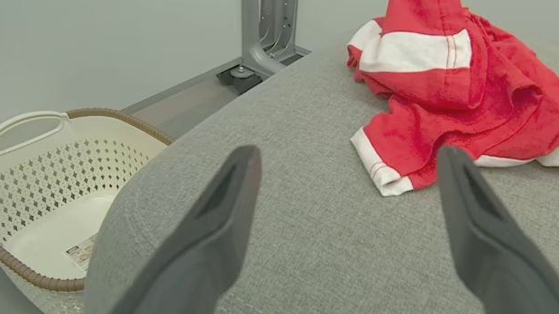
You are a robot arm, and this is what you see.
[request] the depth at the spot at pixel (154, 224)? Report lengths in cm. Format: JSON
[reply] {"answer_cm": 24.7}
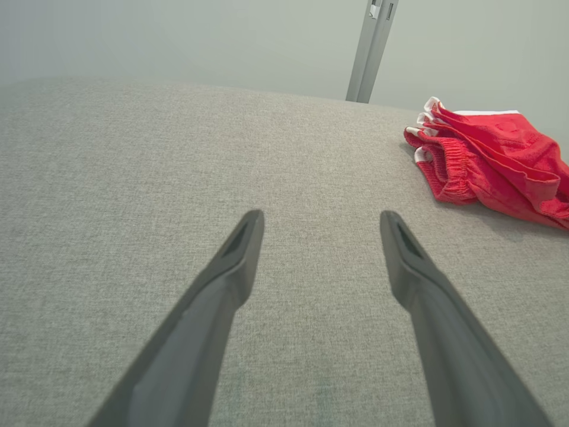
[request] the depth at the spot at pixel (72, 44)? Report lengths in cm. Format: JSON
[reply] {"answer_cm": 60.5}
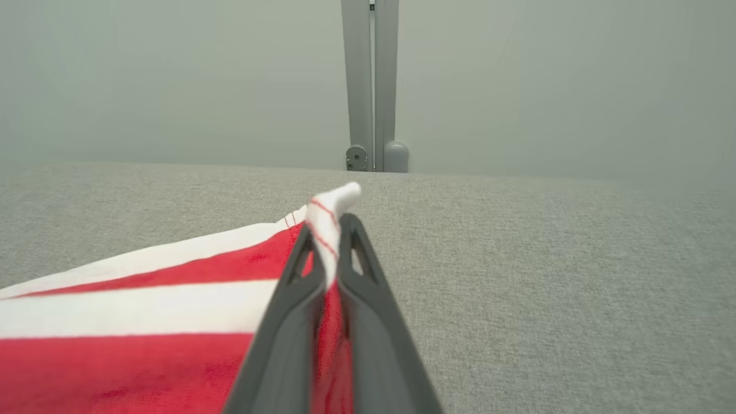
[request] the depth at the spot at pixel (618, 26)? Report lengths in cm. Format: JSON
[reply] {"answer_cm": 46.3}
